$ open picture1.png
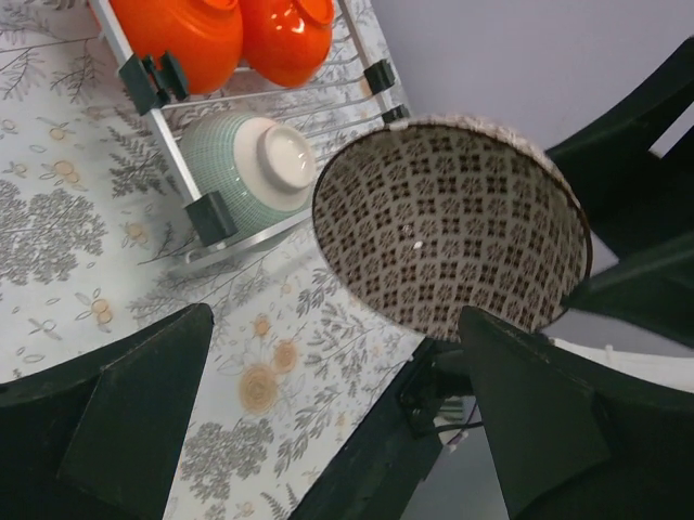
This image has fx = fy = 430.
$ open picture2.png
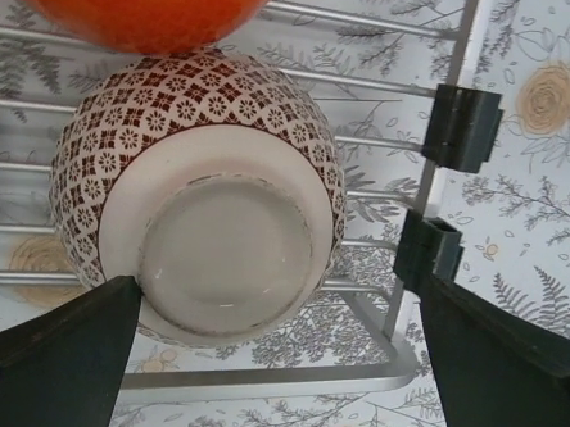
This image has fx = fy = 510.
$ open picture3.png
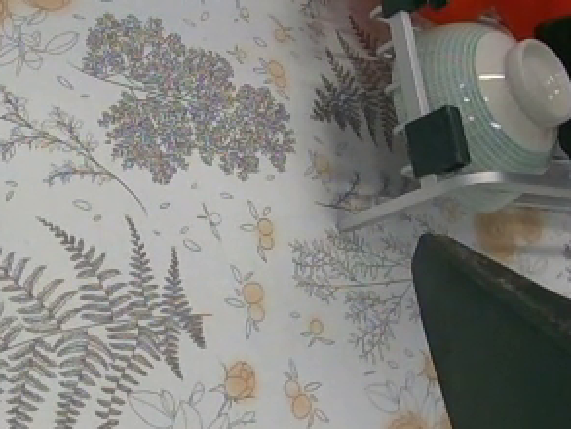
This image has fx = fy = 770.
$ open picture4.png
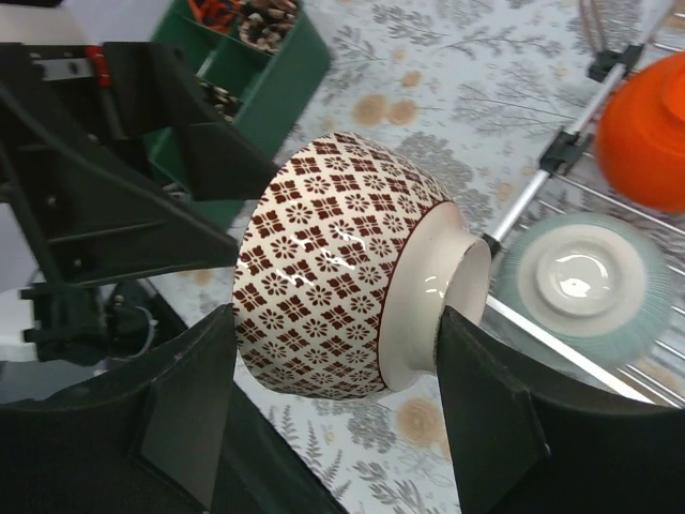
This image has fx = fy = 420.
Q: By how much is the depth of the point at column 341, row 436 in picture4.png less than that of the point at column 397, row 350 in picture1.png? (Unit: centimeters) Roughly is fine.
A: 13 cm
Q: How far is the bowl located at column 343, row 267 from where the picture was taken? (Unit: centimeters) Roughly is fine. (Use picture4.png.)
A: roughly 13 cm
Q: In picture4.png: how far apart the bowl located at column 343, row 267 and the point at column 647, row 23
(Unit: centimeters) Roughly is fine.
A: roughly 40 cm
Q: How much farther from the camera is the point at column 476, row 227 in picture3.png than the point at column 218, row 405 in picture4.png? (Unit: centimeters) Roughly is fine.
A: 40 cm
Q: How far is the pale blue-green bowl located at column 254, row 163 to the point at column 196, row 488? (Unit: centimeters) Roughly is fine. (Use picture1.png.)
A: roughly 24 cm
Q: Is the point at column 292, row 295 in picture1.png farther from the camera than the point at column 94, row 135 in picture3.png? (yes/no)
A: yes
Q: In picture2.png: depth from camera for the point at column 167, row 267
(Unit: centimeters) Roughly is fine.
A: roughly 15 cm
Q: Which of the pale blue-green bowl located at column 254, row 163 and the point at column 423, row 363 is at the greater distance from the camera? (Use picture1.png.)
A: the point at column 423, row 363
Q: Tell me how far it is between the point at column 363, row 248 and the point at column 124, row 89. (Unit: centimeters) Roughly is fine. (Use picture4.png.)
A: roughly 18 cm
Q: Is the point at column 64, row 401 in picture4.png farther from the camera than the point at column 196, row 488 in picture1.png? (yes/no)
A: no
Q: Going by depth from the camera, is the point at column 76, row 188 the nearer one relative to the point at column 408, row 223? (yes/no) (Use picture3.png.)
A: yes
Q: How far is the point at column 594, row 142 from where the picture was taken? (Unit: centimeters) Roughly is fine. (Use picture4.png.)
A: roughly 30 cm
